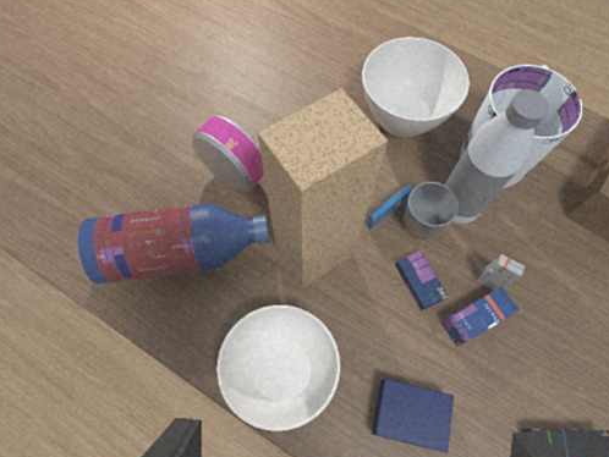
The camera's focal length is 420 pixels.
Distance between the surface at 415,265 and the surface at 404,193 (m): 0.083
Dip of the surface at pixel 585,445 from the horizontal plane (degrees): 0
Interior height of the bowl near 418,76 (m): 0.062
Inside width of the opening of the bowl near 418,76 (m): 0.120
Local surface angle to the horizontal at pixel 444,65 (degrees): 73
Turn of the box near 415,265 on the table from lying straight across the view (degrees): 65
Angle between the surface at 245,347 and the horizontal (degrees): 50
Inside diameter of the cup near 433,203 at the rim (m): 0.050
